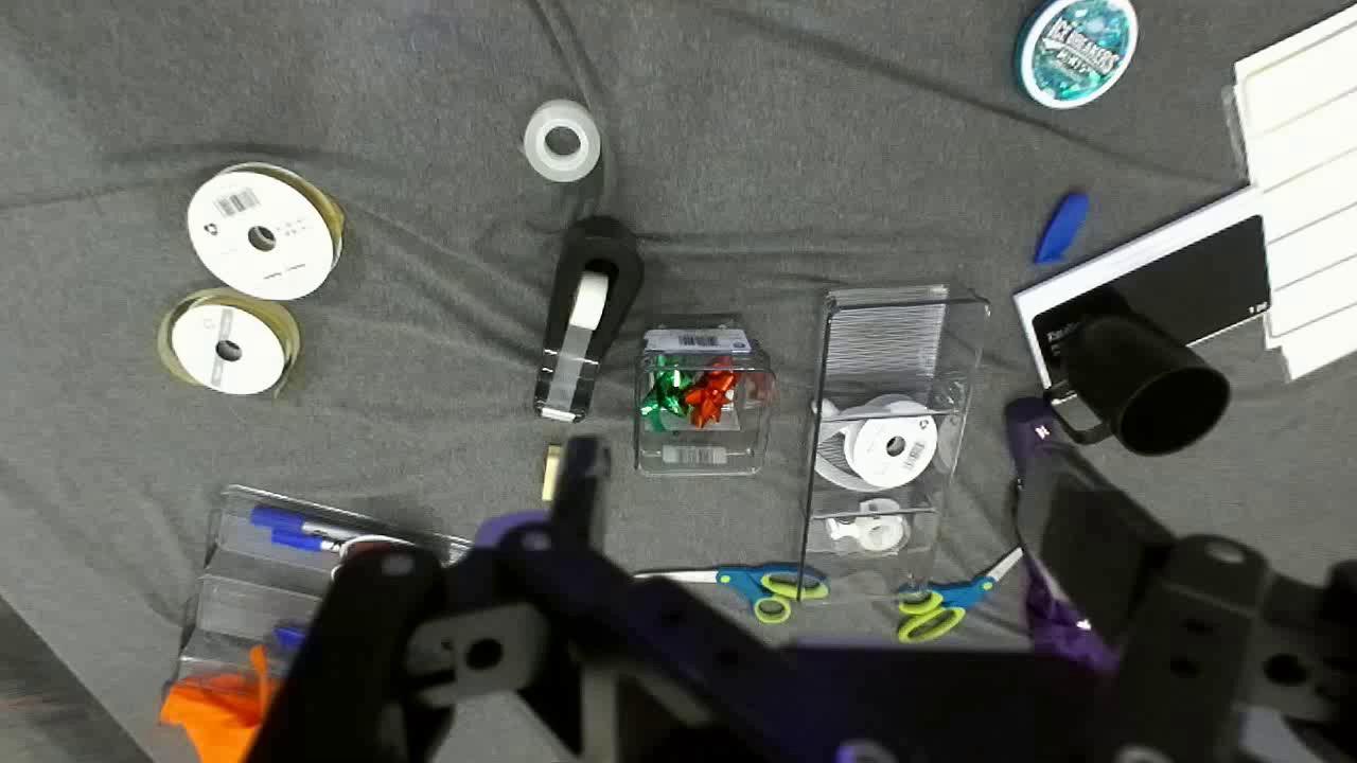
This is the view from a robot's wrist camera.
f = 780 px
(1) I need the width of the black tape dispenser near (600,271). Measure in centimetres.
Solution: 5.5 centimetres
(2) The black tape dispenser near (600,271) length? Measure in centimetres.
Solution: 16.3 centimetres
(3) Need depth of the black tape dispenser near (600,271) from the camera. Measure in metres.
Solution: 0.572 metres
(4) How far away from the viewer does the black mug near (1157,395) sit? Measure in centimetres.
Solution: 60.5 centimetres
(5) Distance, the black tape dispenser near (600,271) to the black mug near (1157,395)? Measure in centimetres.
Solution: 44.0 centimetres
